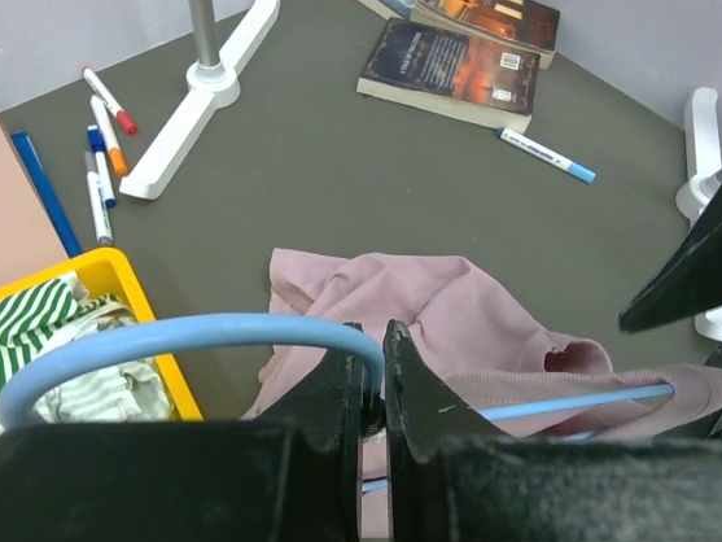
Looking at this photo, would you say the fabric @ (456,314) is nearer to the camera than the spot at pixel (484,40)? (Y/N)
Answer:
Y.
